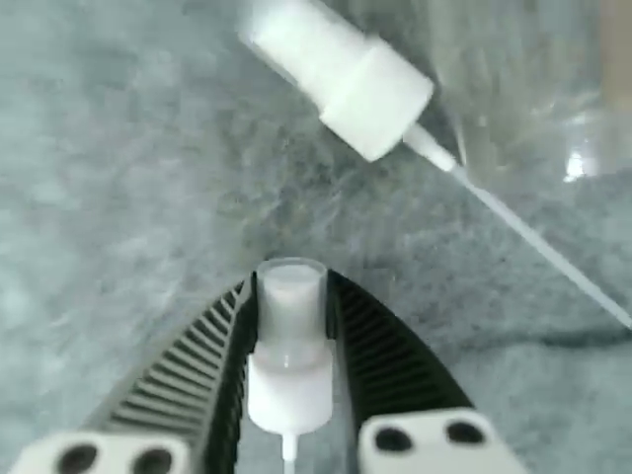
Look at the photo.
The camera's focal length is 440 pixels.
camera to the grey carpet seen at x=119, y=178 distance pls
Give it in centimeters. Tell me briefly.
The depth is 11.6 centimeters.
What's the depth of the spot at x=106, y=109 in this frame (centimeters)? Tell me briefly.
11.0 centimeters or so.
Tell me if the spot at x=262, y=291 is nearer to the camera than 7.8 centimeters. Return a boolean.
false
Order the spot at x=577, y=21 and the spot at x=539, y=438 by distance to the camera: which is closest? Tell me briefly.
Closer: the spot at x=577, y=21
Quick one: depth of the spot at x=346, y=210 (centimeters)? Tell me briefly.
About 11.9 centimeters.
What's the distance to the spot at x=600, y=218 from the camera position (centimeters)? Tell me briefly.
It's 12.1 centimeters away.
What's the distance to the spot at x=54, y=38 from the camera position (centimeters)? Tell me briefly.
Depth: 10.4 centimeters.
